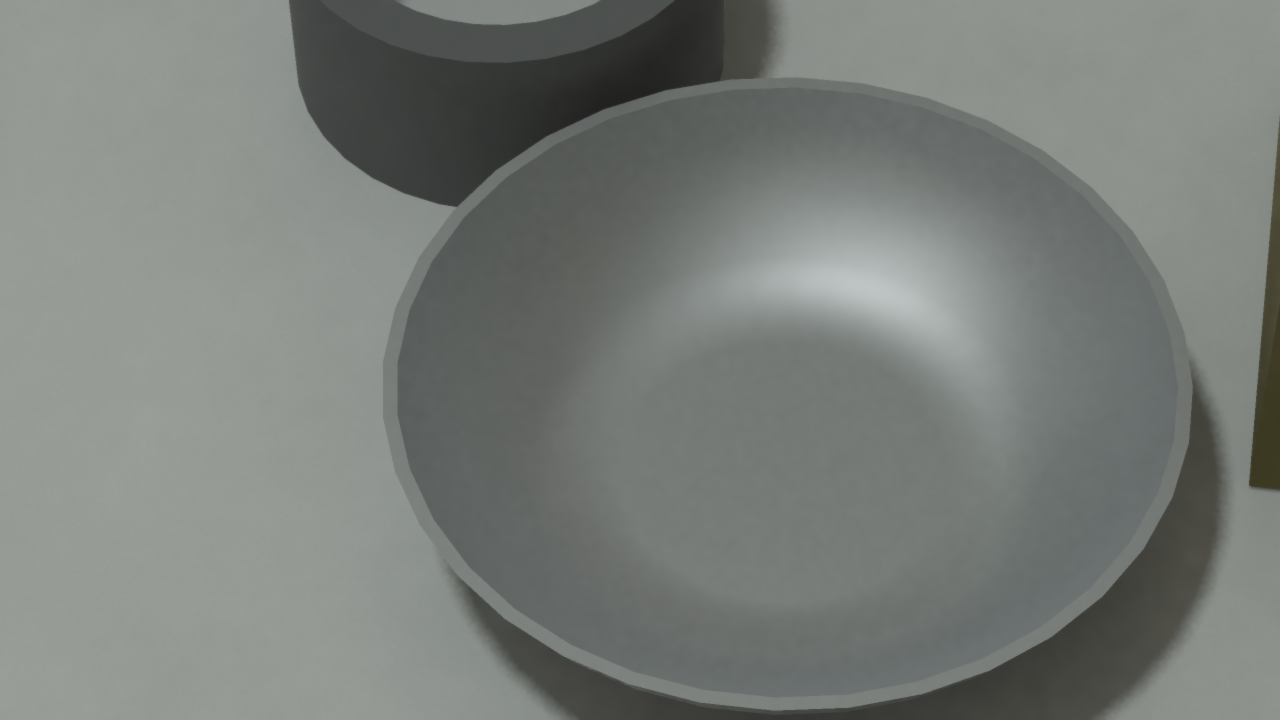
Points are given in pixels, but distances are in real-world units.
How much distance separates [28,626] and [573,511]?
0.114 meters

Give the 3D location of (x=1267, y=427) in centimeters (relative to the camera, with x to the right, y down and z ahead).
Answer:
(12.9, 1.4, 83.7)

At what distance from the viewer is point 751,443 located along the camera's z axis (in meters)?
0.857

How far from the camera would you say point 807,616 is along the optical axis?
2.721 feet

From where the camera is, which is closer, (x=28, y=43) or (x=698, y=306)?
(x=698, y=306)

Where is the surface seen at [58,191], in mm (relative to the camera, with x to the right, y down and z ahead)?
(-130, -38, 910)

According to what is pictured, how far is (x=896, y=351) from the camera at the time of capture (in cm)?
87.2

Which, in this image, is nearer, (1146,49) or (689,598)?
(689,598)

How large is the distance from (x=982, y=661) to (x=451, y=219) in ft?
0.507

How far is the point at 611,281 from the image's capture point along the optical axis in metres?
0.876

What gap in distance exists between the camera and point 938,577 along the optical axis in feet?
2.739

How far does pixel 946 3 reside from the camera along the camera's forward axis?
0.943 m

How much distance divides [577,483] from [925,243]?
3.70 inches

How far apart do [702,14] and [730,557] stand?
5.08 inches

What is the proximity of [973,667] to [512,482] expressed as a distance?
11.4 cm

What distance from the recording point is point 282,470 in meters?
0.860

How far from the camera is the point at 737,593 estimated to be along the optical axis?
0.833 m

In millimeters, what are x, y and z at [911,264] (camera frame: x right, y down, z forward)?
(58, -21, 878)

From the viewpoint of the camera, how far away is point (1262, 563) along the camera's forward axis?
841 millimetres

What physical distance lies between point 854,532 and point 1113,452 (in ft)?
0.183
